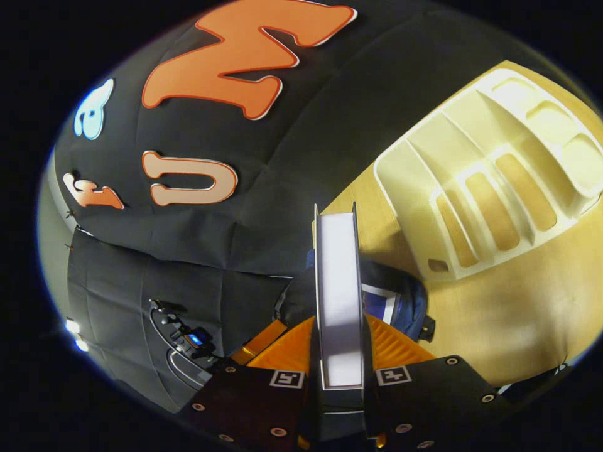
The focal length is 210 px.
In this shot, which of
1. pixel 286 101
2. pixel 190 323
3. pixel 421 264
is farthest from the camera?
pixel 190 323

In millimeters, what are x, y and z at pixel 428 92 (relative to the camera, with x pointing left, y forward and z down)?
(-302, 330, -399)

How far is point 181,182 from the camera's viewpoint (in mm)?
543

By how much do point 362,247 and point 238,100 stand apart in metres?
0.548

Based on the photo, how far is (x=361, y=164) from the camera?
602mm

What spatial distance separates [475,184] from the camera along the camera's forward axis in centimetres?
28.1

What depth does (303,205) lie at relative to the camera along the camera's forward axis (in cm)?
78.2

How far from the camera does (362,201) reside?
2.049 feet

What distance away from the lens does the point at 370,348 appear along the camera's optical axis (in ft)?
0.298

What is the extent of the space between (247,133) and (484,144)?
50.7cm

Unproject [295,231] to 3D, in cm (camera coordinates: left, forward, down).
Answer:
(2.8, 93.3, 2.8)

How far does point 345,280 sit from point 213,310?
3.152 ft

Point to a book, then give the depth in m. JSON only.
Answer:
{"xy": [338, 295], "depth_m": 0.137}

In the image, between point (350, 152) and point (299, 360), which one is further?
point (350, 152)

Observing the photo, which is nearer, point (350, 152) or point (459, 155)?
point (459, 155)

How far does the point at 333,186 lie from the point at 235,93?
0.487 metres

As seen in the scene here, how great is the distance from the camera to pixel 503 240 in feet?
0.714

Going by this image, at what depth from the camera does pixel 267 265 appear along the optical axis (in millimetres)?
950
